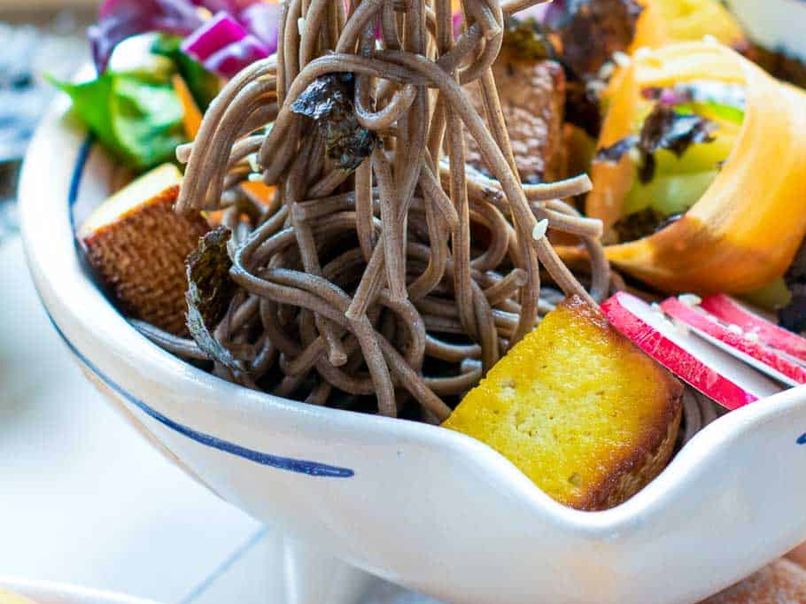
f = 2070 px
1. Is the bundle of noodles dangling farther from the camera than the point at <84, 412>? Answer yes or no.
No
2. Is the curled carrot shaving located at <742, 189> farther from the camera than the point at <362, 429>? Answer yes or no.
Yes
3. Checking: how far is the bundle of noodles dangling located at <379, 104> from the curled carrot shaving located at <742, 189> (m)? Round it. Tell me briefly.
Just about 0.08 meters.
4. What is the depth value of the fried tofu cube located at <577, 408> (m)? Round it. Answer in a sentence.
It's about 0.35 meters away.
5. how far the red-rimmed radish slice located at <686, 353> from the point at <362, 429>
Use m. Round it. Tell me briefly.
Straight line: 0.06 meters.
